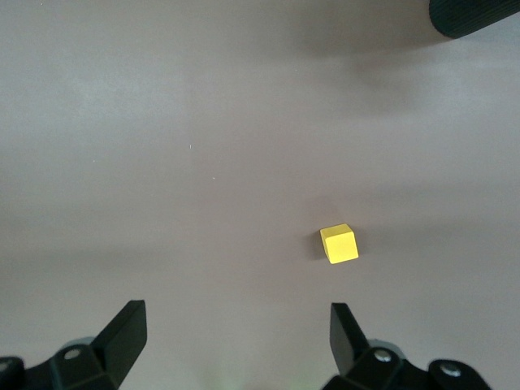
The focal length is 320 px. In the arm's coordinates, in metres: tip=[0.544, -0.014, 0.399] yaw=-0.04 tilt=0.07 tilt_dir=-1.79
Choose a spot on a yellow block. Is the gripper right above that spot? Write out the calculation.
Yellow block: at (338, 239)
Going straight down, the gripper lands at: (256, 187)
Offset right in the picture ≈ 0.137 m
Offset up in the picture ≈ -0.083 m
Picture right, in the arm's axes = (cos(yaw), sin(yaw)) = (cos(-0.04), sin(-0.04)) = (0.999, -0.040)
Picture up, in the arm's axes = (-sin(yaw), cos(yaw)) = (0.040, 0.999)
Move = offset right * picture right + offset up * picture up = 0.137 * (0.999, -0.040) + (-0.083) * (0.040, 0.999) = (0.134, -0.088) m
Goal = tip + move = (0.544, -0.014) + (0.134, -0.088) = (0.678, -0.102) m
Length of the move = sqrt(0.134^2 + (-0.088)^2) = 0.160 m
Lined up (within 0.02 m)? 0.160 >= 0.02, so no
